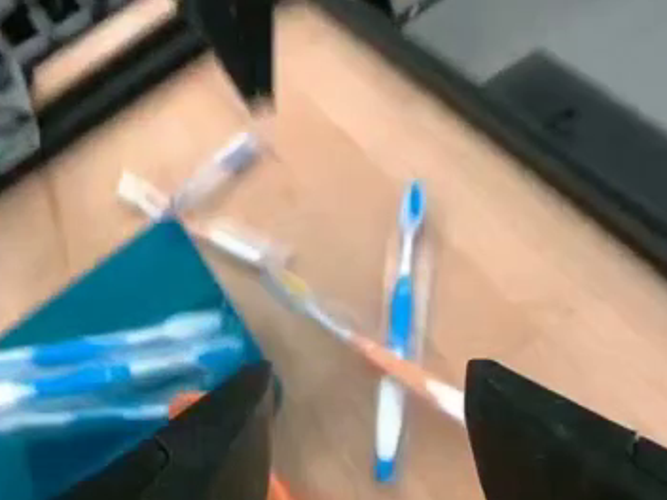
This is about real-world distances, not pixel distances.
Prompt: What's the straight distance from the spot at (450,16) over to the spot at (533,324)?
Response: 176.3 centimeters

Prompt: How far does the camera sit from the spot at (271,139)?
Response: 48.4 centimeters

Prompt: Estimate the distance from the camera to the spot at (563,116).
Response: 86.3 centimeters

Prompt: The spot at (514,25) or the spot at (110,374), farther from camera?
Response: The spot at (514,25)

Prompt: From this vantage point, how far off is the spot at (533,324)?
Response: 32.2 centimeters

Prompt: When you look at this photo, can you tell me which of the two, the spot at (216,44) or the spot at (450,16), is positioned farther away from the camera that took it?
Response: The spot at (450,16)

